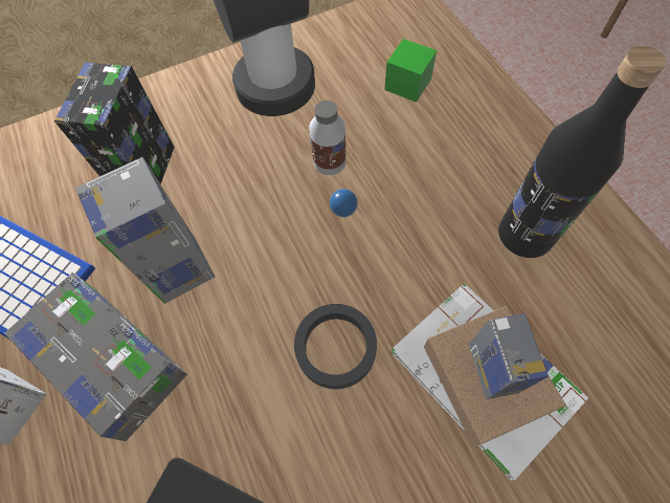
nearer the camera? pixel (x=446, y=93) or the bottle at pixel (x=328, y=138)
the bottle at pixel (x=328, y=138)
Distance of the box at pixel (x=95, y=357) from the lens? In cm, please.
about 53.6 centimeters
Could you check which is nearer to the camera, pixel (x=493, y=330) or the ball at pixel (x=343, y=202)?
pixel (x=493, y=330)
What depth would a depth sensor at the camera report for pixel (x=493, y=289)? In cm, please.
about 62.2 centimeters
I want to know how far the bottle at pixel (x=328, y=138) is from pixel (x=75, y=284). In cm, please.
about 36.8 centimeters
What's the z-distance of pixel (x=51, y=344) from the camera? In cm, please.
about 54.5 centimeters
